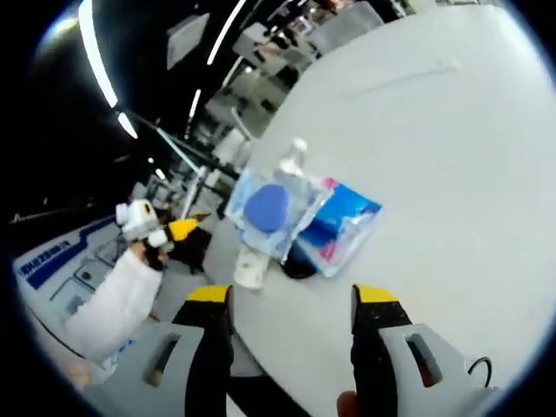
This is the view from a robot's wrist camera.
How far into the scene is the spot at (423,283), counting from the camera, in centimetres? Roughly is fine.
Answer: 12 cm
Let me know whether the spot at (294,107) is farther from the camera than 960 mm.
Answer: no
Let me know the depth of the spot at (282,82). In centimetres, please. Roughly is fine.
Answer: 286 cm
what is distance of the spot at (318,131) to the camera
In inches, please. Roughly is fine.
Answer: 16 in
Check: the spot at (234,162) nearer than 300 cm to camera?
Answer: yes
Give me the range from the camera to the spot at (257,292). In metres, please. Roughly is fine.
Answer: 0.30 m
